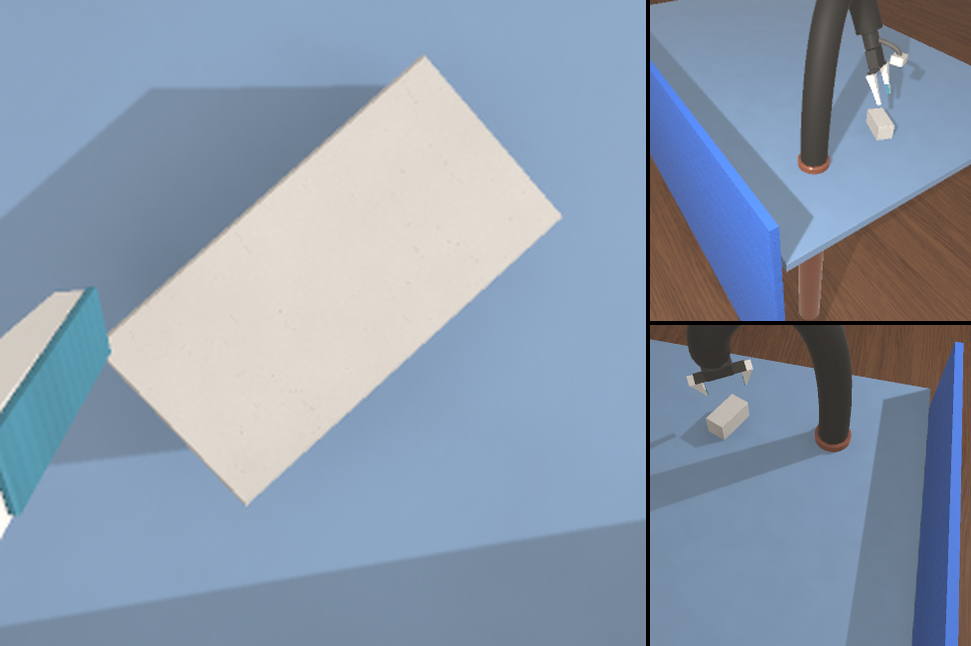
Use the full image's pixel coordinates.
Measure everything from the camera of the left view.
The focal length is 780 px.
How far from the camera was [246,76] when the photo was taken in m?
0.216

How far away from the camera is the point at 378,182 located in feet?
0.569

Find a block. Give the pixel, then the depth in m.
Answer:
(329,280), 0.177 m

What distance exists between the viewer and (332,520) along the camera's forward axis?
237 mm

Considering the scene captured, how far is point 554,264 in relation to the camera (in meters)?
0.227

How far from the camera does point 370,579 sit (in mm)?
240

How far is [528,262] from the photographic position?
8.92 inches

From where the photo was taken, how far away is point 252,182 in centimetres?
22.1

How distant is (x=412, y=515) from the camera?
0.237 meters
